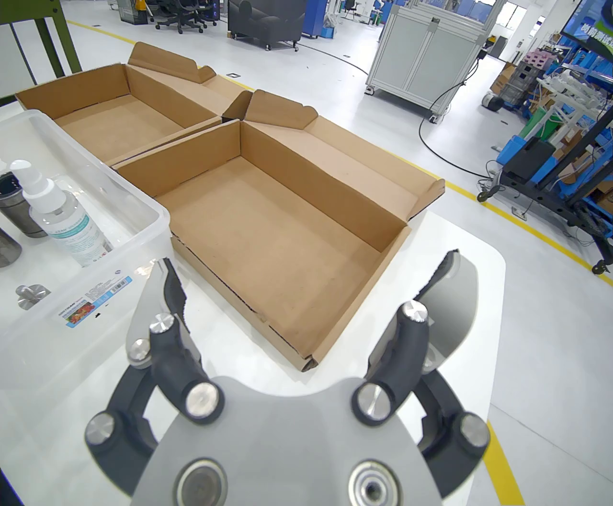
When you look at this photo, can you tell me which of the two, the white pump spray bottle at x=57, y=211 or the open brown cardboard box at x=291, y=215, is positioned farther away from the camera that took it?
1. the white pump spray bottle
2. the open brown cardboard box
2. the open brown cardboard box
